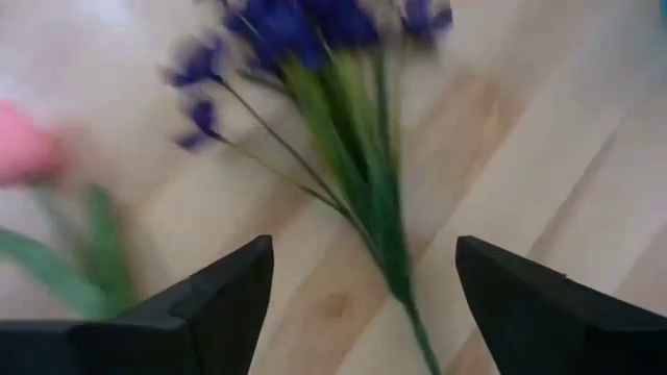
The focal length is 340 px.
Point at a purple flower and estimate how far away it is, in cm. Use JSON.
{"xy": [422, 22], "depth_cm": 17.7}
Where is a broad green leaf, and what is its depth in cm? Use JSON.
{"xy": [35, 256], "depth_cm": 17.8}
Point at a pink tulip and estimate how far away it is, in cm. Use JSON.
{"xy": [31, 155], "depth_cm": 17.6}
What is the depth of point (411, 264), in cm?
17.4
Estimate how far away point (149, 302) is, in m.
0.064
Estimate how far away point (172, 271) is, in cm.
17.7
